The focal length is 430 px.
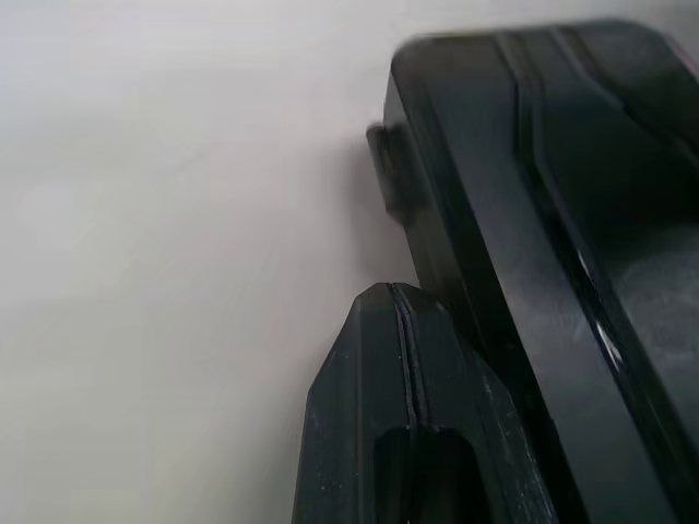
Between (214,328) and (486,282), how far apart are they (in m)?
0.059

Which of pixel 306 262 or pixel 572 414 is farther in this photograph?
pixel 306 262

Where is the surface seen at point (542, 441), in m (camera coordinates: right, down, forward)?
(0.028, 0.026, 0.063)

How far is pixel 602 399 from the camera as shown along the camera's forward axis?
0.210ft

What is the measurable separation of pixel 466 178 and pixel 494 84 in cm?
2.7

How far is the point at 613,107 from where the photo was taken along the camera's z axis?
93mm

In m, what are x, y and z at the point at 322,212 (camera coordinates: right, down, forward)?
(-0.007, -0.013, 0.112)

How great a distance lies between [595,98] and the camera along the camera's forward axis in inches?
3.67

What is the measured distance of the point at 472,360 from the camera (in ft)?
0.219

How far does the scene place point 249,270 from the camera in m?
0.104

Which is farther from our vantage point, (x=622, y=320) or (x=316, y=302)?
(x=316, y=302)

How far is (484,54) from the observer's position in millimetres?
99

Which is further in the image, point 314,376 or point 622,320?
point 314,376

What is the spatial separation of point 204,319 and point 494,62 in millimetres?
87

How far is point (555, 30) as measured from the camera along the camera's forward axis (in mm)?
104

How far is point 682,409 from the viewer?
62mm

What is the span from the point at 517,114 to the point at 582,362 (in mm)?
52

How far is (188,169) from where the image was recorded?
118 millimetres

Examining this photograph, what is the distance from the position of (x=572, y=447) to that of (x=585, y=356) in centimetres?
1.4

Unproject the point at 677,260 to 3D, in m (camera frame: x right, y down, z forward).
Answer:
(0.057, -0.001, 0.074)
